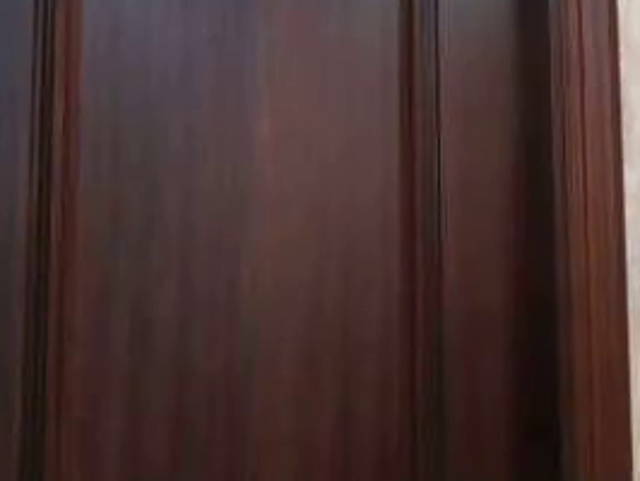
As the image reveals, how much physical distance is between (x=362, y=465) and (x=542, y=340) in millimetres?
234

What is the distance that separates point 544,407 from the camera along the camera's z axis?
0.867 m

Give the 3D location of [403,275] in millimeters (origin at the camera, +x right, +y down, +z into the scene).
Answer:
(102, 29, 921)

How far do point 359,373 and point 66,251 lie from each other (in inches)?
12.86

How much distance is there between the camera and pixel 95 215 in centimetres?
91.3

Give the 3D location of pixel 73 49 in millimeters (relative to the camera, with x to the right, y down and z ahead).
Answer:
(-255, -155, 929)

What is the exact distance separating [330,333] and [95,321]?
24.9 centimetres

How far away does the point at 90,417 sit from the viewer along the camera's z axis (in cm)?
89.2

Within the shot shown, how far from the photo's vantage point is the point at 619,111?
835 millimetres

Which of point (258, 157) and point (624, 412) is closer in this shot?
point (624, 412)

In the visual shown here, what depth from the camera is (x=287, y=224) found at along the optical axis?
92.4 centimetres

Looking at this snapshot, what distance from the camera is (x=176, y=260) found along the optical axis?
0.914 metres

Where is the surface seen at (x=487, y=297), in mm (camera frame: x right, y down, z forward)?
(203, 49, 920)

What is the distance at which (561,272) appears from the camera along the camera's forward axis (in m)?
0.836

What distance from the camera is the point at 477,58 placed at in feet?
3.118

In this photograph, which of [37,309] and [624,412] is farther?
[37,309]

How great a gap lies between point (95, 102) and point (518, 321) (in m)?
0.508

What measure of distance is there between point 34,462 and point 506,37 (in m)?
0.639

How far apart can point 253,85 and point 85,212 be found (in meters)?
0.208

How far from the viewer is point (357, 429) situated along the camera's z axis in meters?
0.901
